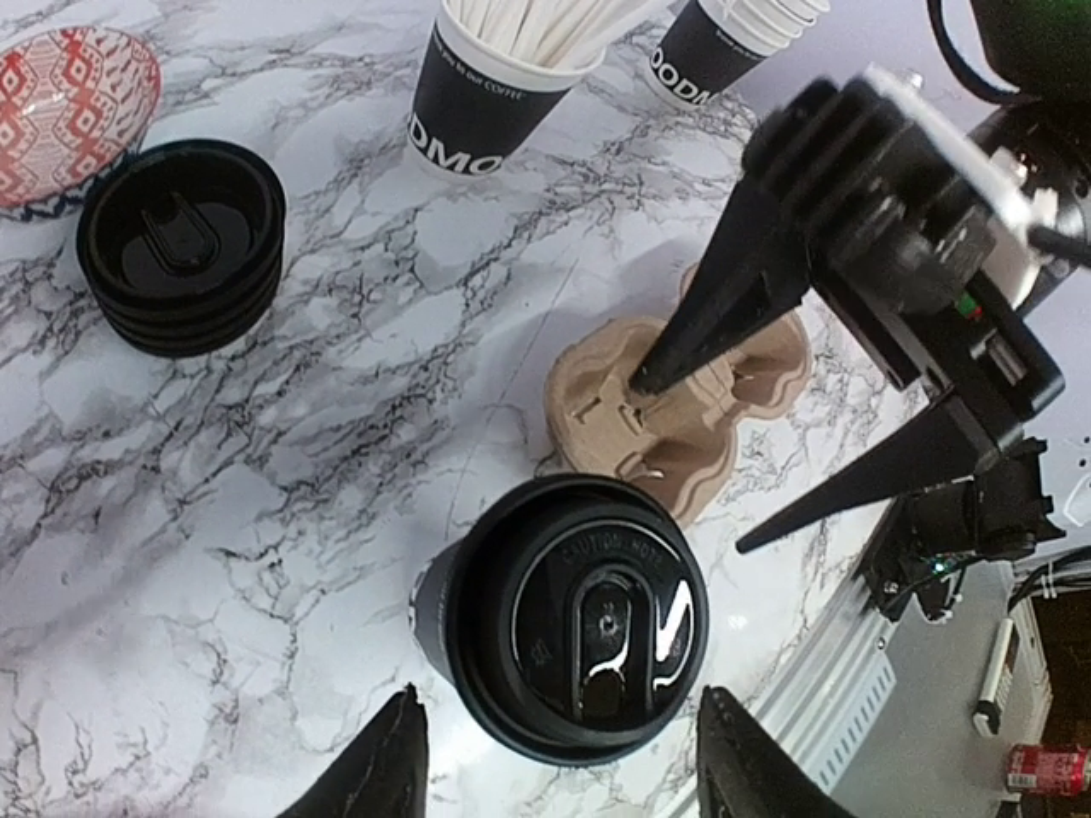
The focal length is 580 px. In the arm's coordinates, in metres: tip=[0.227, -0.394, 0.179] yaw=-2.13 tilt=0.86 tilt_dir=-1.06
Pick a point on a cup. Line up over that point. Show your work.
Cup: at (563, 617)
Spot straight below the gripper: (461, 679)
Gap right in the picture: about 0.024 m
Gap up in the picture: about 0.016 m
Picture right, in the arm's axes = (cos(yaw), sin(yaw)) = (cos(-2.13), sin(-2.13)) = (-0.531, -0.848)
Picture up, in the arm's axes = (-sin(yaw), cos(yaw)) = (0.848, -0.531)
Move = gap right * picture right + gap up * picture up = 0.024 * (-0.531, -0.848) + 0.016 * (0.848, -0.531) = (0.001, -0.029) m
Goal = tip + move = (0.227, -0.394) + (0.001, -0.029) = (0.228, -0.423) m
Length of the move = sqrt(0.001^2 + (-0.029)^2) = 0.029 m
Lined up before the move (within 0.02 m)? 0.029 >= 0.02, so no
